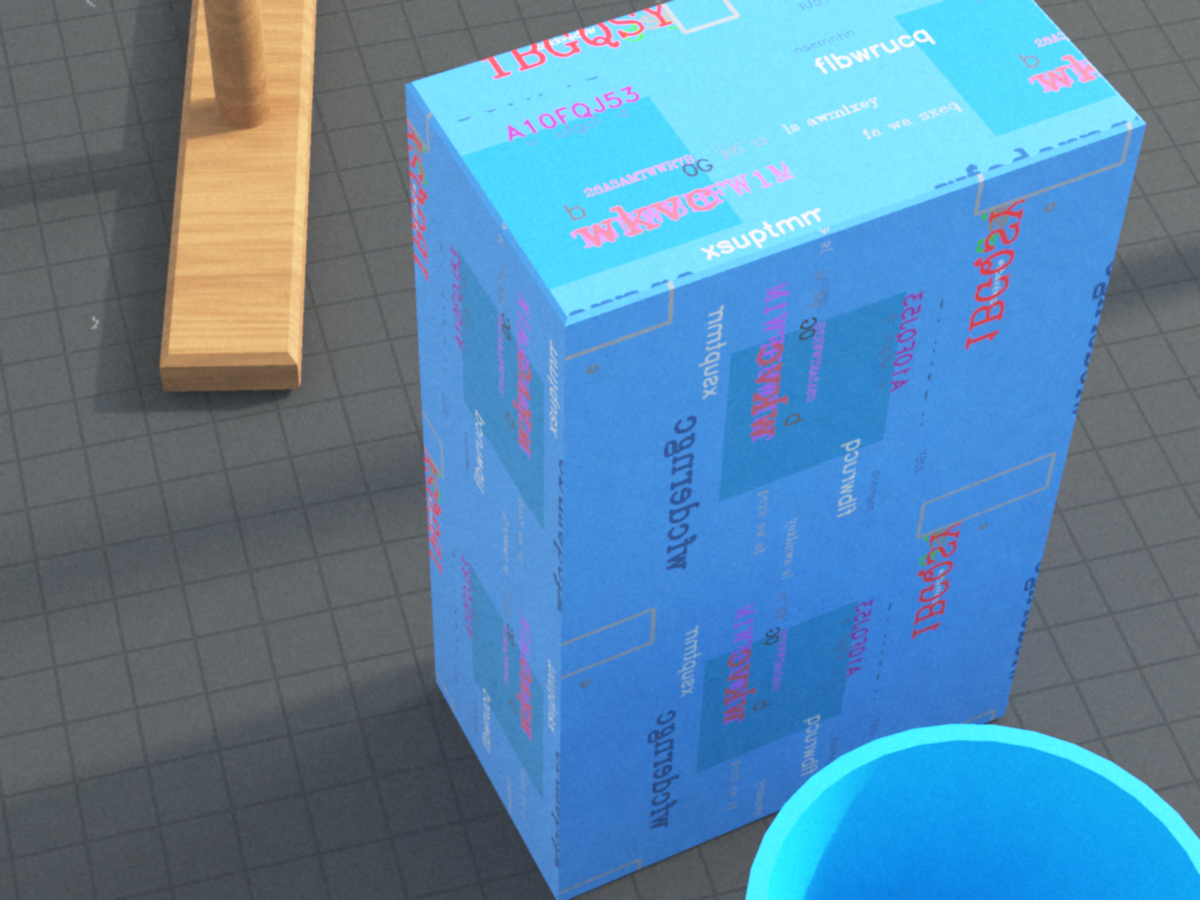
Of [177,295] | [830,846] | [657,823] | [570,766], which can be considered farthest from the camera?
[177,295]

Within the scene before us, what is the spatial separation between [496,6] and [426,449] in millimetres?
225

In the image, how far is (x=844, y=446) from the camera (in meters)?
0.426

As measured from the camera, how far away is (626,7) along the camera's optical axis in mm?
663

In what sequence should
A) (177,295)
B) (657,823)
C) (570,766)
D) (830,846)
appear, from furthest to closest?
1. (177,295)
2. (657,823)
3. (570,766)
4. (830,846)

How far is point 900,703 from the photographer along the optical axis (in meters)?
0.499

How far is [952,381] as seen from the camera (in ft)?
1.402

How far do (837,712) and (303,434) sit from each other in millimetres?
145

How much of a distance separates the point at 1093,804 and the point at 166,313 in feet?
0.837

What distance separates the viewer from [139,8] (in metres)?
0.660

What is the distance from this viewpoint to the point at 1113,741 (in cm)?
52.0

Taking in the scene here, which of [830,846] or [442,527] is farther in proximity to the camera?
[442,527]

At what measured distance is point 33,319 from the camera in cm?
58.9

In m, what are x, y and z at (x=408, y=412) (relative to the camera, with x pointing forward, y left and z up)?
(0.573, 0.042, 0.008)

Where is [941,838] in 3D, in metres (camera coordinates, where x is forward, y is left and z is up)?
(0.428, -0.056, -0.064)

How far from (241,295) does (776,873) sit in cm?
23.2

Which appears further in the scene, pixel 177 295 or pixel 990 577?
pixel 177 295

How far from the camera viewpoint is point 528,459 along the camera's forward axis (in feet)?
1.347

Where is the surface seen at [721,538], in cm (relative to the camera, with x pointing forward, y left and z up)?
(42.9, -2.0, -1.5)

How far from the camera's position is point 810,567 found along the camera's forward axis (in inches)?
17.65

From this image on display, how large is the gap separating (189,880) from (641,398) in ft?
0.530

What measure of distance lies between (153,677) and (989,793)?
187mm

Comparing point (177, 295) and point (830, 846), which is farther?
point (177, 295)
